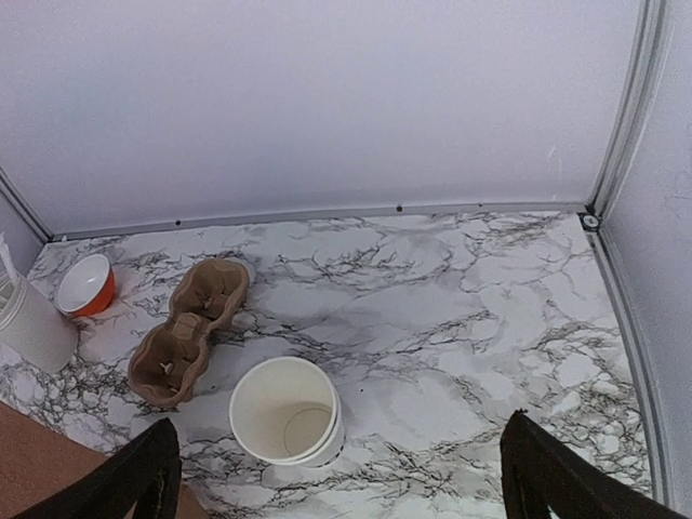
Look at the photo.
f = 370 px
<question>What's the z-distance of the spot at (630, 349) from the camera, in metres? Return JSON.</question>
<answer>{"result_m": 0.366}</answer>
<question>What's the z-distance of the spot at (108, 383) from the camera, in metres? Return JSON.</question>
<answer>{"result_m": 0.451}</answer>
<question>What's the z-distance of the spot at (569, 290) from the camera, in metres? Return JSON.</question>
<answer>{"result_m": 0.425}</answer>
<question>What's the z-distance of the spot at (548, 336) from the camera, in metres? Return JSON.</question>
<answer>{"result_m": 0.392}</answer>
<question>What's the z-distance of the spot at (466, 330) from the camera, in metres? Return JSON.</question>
<answer>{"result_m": 0.421}</answer>
